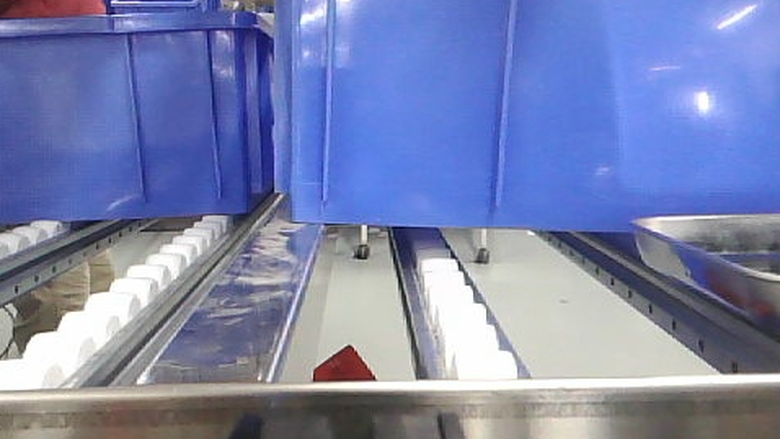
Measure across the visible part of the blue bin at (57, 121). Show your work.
Actual size ≈ 17.5 cm
Opposite edges: (53, 20), (62, 219)
Size in pixels = √((62 - 53)² + (219 - 20)²) = 199 px
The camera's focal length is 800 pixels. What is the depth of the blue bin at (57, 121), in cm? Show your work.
Distance from the camera = focal length × actual size / size in pixels = 800 × 17.5 / 199 = 70.4 cm
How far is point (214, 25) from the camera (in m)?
0.693
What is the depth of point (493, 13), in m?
0.450
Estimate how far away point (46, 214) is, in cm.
73.0
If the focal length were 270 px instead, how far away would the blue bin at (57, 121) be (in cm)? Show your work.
Distance from the camera = focal length × actual size / size in pixels = 270 × 17.5 / 199 = 23.7 cm
